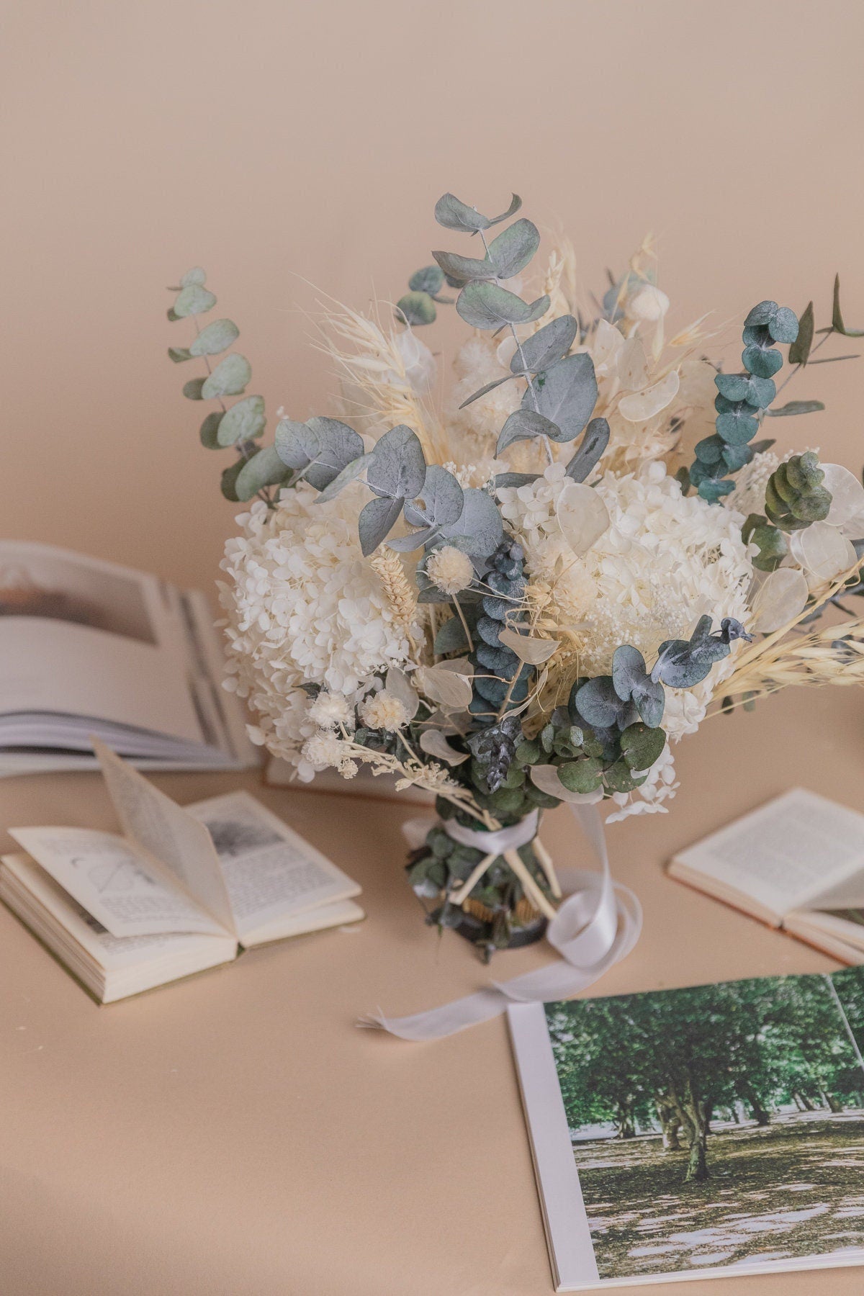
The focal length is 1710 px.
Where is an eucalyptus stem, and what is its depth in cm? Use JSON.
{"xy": [525, 364], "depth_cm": 91.7}
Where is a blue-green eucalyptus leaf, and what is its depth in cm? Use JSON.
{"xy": [496, 306], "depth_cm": 89.6}
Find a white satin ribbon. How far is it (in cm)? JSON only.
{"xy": [570, 932], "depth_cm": 114.3}
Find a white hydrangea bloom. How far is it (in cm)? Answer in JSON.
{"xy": [639, 579], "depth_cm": 91.0}
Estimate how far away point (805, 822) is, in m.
1.26
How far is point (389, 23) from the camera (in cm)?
151.5
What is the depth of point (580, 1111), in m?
1.01
